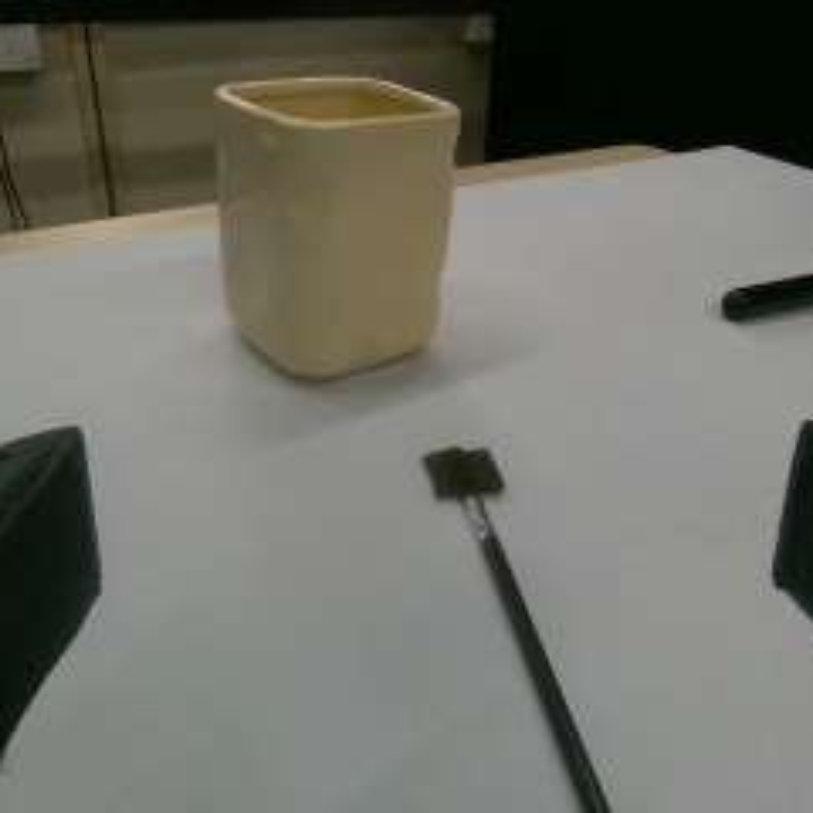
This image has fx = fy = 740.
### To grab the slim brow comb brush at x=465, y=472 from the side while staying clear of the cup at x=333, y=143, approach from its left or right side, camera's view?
right

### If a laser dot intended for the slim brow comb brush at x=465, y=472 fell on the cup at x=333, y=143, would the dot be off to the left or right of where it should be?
left

